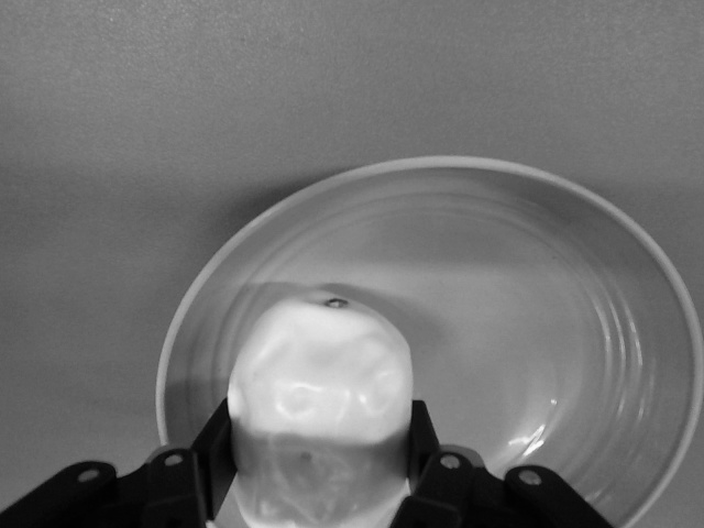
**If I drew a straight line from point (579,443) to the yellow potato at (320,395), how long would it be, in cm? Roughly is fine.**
12 centimetres

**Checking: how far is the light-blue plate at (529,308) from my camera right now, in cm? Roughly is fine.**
16 centimetres

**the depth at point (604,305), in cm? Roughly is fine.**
16 centimetres

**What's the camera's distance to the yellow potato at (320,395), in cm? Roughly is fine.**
12 centimetres

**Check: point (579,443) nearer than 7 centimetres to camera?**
nope

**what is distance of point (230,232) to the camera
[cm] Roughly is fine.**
16 centimetres

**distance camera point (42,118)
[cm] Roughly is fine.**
14 centimetres

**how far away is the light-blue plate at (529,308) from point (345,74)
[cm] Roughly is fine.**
11 centimetres

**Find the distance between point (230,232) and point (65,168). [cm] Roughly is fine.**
6 centimetres

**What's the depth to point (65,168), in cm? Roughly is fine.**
15 centimetres

